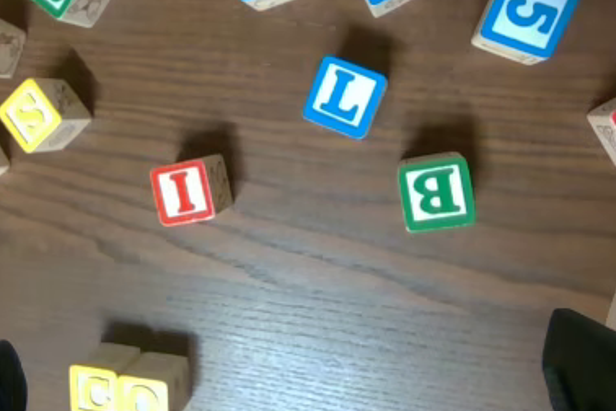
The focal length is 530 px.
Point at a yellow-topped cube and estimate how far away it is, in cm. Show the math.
Position in the image: (44, 114)
Opposite edges: (20, 85), (68, 145)
Size in the image = √((68 - 20)² + (145 - 85)²) = 77 px
True size ≈ 4.1 cm
Depth = focal length × true size / size in the image = 530 × 4.1 / 77 = 28.2 cm
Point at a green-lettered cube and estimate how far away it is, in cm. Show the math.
Position in the image: (435, 181)
Opposite edges: (430, 155), (442, 229)
Size in the image = √((442 - 430)² + (229 - 155)²) = 75 px
True size ≈ 3.3 cm
Depth = focal length × true size / size in the image = 530 × 3.3 / 75 = 23.3 cm
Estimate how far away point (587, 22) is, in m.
0.235
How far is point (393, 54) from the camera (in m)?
0.258
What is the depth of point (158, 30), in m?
0.288
